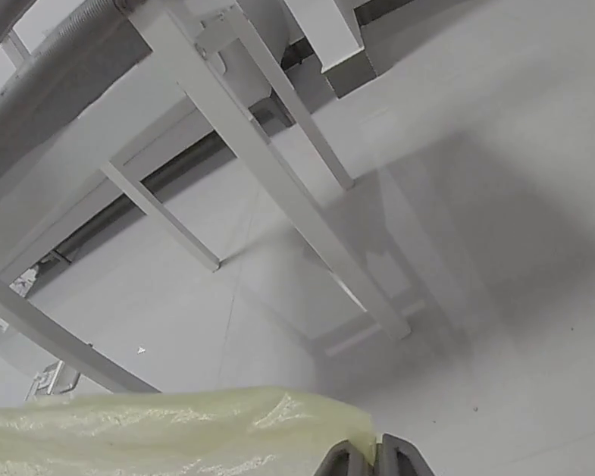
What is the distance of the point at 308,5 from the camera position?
0.969 m

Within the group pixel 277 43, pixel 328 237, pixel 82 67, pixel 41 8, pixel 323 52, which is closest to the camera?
pixel 82 67

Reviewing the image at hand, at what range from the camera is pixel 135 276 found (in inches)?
43.59

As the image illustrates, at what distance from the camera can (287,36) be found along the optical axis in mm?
1600

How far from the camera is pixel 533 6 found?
0.873 meters

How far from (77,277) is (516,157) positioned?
5.157ft

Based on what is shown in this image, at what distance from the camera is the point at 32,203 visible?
31.9cm

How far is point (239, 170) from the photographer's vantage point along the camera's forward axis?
1.184 metres

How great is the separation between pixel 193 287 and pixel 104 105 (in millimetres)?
615

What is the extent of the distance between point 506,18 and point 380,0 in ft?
2.616

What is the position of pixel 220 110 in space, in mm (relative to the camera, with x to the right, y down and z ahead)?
(-59, -94, 288)

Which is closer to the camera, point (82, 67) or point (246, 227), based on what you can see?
point (82, 67)

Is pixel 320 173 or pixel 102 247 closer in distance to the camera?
pixel 320 173

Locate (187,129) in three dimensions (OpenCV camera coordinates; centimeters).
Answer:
(-34.2, -32.7, 118.9)

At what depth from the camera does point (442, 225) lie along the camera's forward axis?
0.533 meters

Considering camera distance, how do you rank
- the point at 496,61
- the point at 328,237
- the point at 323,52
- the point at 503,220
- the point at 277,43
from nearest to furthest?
1. the point at 328,237
2. the point at 503,220
3. the point at 496,61
4. the point at 323,52
5. the point at 277,43

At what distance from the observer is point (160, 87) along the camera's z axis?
0.275 meters

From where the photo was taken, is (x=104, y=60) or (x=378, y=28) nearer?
(x=104, y=60)

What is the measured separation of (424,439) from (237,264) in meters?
0.536

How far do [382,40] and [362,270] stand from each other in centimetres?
123.8

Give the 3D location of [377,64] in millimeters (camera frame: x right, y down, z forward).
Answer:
(242, -553, 1169)

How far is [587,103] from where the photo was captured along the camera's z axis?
512 mm

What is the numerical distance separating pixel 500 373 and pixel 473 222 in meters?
0.225
